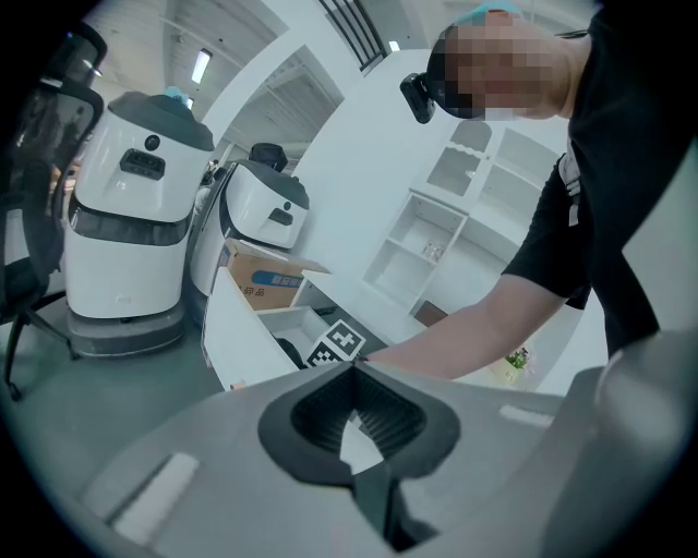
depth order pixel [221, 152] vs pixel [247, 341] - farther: pixel [221, 152]
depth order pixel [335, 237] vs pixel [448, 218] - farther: pixel [335, 237]
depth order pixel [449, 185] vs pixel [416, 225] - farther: pixel [416, 225]
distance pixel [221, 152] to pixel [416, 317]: 7.19 metres
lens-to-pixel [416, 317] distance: 0.72 metres
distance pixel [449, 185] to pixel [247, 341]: 0.87 metres
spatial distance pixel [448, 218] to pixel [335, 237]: 0.74 metres
